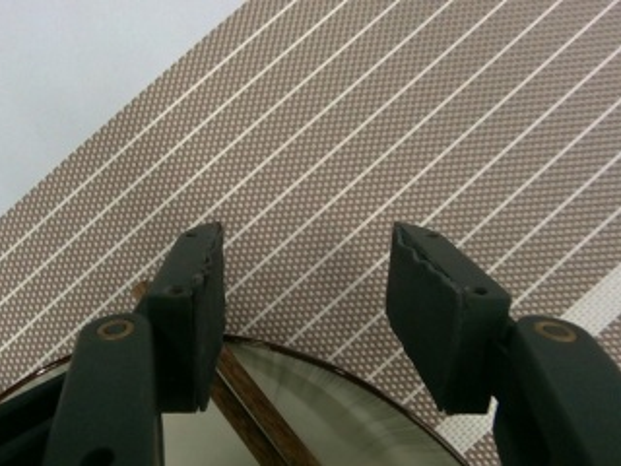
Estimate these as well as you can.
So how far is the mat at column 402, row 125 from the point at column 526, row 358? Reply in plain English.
About 9.9 cm.
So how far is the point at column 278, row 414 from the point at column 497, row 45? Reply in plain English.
About 13.9 cm.
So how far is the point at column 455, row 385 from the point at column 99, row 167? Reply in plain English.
About 13.1 cm.
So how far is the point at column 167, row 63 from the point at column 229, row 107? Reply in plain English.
About 2.9 cm.
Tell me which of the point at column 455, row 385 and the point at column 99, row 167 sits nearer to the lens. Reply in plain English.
The point at column 455, row 385 is in front.
